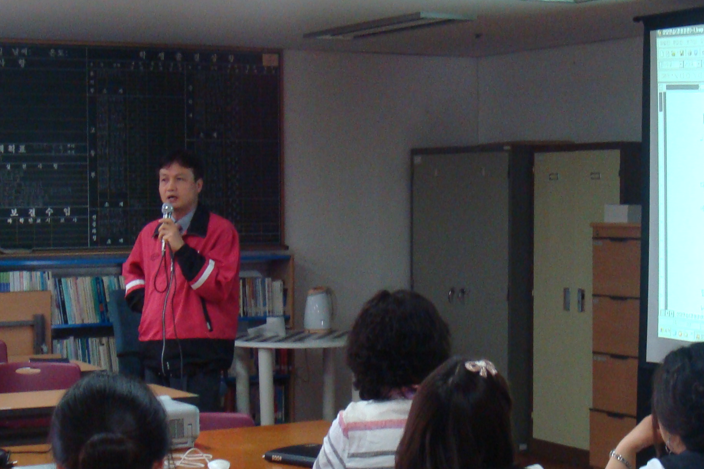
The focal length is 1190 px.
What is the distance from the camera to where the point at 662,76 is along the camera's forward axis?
16.8 feet

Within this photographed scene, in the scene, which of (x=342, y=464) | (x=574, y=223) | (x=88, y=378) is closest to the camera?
(x=88, y=378)

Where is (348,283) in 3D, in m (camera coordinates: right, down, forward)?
(-0.03, 0.35, 8.54)

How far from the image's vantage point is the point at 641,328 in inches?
206

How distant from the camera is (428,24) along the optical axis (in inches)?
272

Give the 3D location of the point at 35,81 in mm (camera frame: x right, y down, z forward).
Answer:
(-1943, -934, 7518)

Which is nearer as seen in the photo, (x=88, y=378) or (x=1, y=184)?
(x=88, y=378)

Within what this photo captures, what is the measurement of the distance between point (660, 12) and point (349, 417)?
364 cm

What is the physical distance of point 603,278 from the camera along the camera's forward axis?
265 inches

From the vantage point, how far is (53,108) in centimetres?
756

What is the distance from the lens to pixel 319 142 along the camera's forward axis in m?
8.44

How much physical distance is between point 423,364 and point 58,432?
3.92 ft

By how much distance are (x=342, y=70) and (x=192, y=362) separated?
3.34m

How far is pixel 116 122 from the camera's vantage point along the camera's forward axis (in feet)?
25.3

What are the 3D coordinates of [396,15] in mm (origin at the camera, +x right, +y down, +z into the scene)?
(247, -1199, 6610)

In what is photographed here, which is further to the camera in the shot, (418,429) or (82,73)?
(82,73)

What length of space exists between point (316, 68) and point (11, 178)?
220cm

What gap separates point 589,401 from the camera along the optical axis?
23.7 ft

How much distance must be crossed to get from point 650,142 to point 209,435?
7.52 ft

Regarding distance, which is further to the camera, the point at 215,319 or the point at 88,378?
the point at 215,319

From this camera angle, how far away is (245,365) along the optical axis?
7.72m

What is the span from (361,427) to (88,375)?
94cm

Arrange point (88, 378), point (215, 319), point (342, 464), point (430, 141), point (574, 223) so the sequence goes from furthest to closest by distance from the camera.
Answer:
point (430, 141) > point (574, 223) > point (215, 319) > point (342, 464) > point (88, 378)
